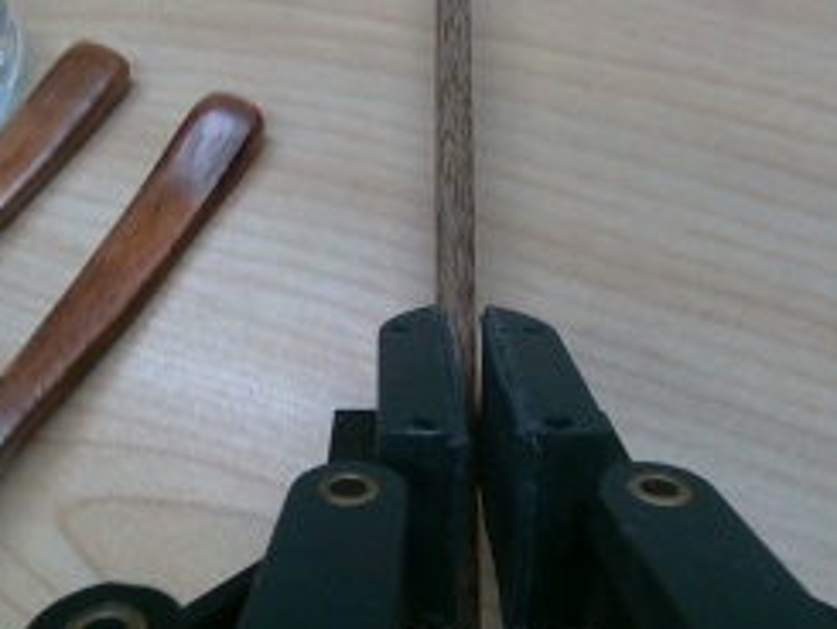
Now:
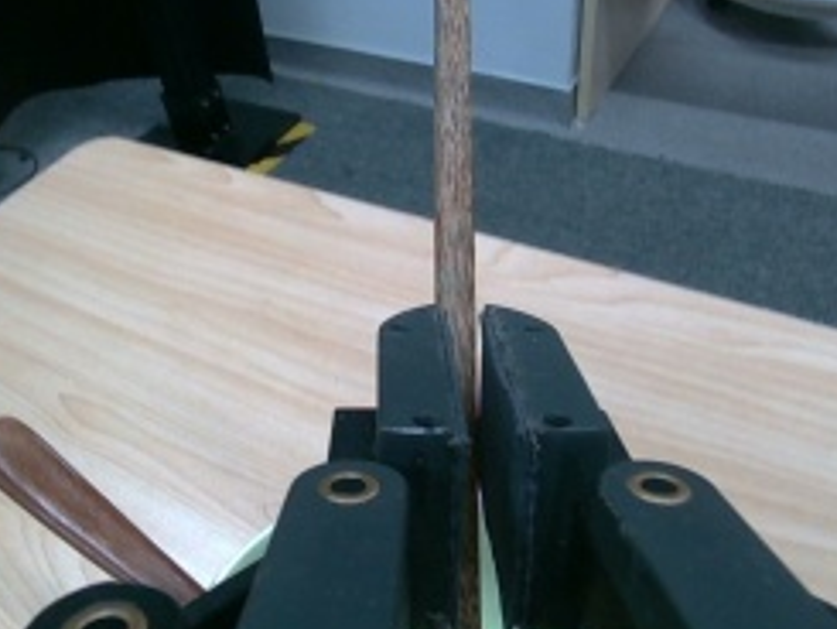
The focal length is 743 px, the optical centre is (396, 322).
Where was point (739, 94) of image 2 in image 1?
out of view
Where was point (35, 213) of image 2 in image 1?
out of view
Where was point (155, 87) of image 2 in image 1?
out of view
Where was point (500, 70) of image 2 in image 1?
out of view
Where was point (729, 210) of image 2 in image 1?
out of view
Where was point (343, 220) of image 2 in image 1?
out of view
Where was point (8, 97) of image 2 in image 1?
out of view
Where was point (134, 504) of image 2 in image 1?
out of view
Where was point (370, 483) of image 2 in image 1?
on the gripper
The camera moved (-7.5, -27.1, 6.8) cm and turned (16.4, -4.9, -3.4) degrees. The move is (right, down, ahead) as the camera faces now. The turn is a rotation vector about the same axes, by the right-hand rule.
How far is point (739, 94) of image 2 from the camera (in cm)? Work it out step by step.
Match in image 1: out of view, so can't triangulate
Depth ≈ 152.1 cm
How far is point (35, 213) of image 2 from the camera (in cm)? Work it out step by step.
Match in image 1: out of view, so can't triangulate
Depth ≈ 45.6 cm
